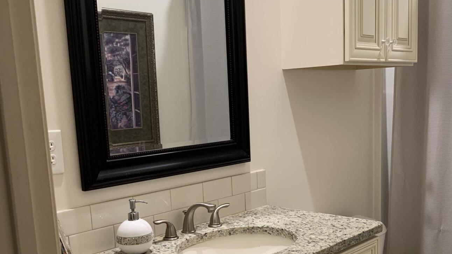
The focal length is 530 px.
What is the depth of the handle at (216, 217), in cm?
192.6
